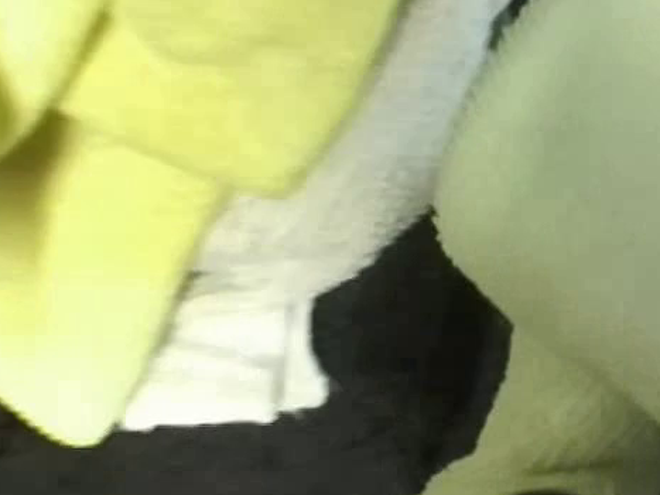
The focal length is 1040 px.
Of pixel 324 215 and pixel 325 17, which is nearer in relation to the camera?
pixel 325 17

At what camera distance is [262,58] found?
171 mm

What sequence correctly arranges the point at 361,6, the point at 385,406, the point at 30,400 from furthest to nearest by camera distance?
1. the point at 385,406
2. the point at 30,400
3. the point at 361,6

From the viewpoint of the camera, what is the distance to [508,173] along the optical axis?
13.4 cm

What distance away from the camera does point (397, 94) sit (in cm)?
22.5

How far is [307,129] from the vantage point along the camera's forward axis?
0.594 feet

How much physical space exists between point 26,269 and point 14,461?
95 mm

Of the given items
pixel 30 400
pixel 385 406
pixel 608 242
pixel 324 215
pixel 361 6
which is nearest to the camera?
pixel 608 242

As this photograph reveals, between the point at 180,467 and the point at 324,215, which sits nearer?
the point at 324,215

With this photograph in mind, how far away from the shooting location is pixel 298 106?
178 mm

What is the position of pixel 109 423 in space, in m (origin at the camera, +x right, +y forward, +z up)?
(-0.052, 0.270, -0.044)

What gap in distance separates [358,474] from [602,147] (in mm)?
220

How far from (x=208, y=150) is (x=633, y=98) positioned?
8.5 cm

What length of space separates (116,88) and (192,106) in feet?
0.042

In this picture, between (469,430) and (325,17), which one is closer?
(325,17)

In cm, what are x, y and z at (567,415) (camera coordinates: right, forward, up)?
(3.1, 13.5, -2.2)

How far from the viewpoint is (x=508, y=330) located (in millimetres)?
318

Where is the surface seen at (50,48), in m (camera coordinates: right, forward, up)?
(-0.042, 0.177, 0.030)

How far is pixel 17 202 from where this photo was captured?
0.789ft

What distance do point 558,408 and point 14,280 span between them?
15.5 centimetres

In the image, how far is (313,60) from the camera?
0.170 metres

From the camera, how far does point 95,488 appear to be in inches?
12.93
